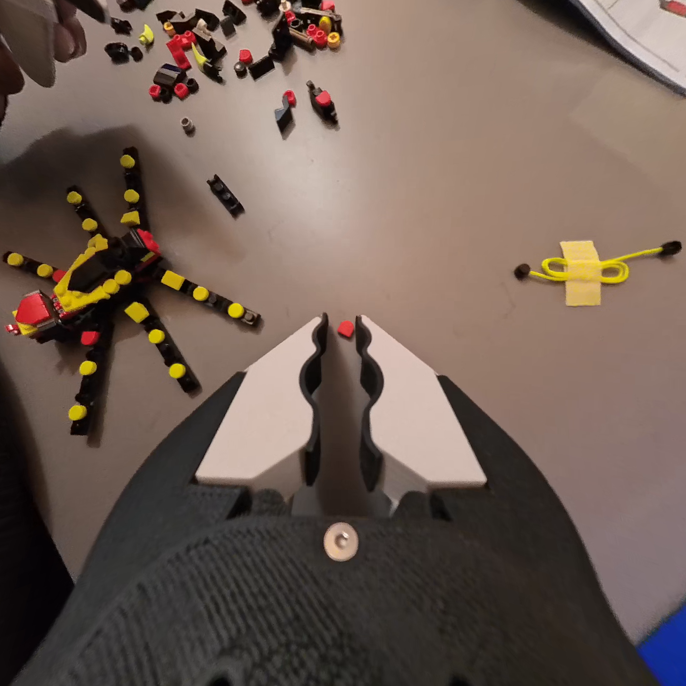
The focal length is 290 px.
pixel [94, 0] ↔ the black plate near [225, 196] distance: 8.0cm
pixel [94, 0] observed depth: 10.7cm
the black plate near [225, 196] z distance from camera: 17.3cm
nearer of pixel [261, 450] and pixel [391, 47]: pixel [261, 450]
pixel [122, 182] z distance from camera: 19.0cm
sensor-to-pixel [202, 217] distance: 17.9cm
